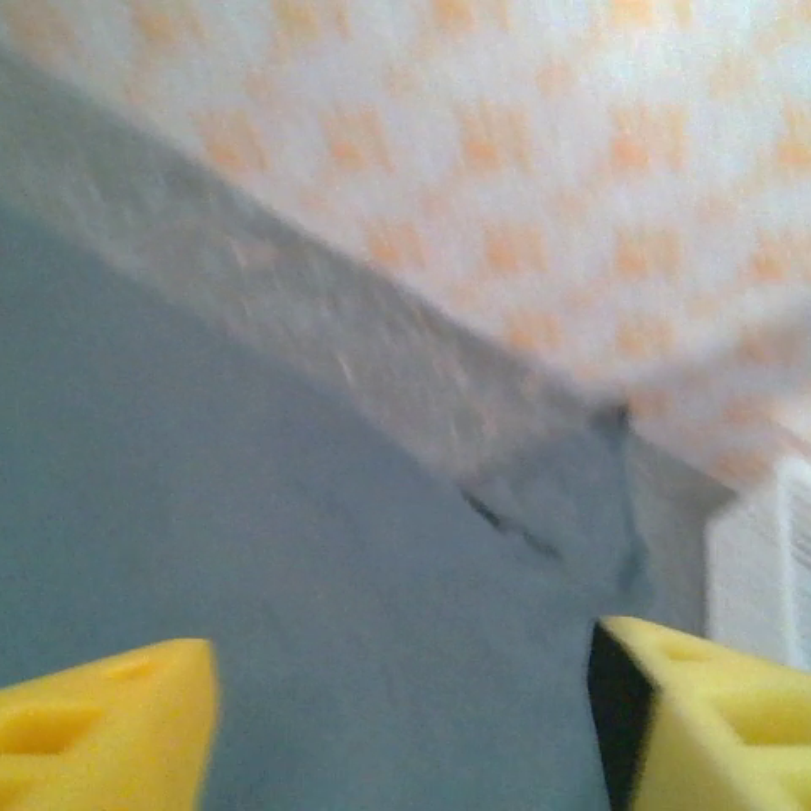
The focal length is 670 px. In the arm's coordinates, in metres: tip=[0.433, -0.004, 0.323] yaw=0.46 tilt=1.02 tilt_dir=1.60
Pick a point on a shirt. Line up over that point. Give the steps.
Shirt: pixel (196, 507)
Where the gripper would land: (58, 697)
Gap right in the picture ~ 0.057 m
Gap up in the picture ~ 0.107 m
Picture right, in the arm's axes = (cos(yaw), sin(yaw)) = (cos(0.46), sin(0.46)) = (0.896, 0.444)
Picture up, in the arm's axes = (-sin(yaw), cos(yaw)) = (-0.444, 0.896)
Move = gap right * picture right + gap up * picture up = 0.057 * (0.896, 0.444) + 0.107 * (-0.444, 0.896) = (0.004, 0.121) m
New position = tip + move = (0.433, -0.004) + (0.004, 0.121) = (0.437, 0.117) m
Length of the move = sqrt(0.004**2 + 0.121**2) = 0.121 m
Lined up before moving (within 0.02 m)? 0.121 >= 0.02, so no
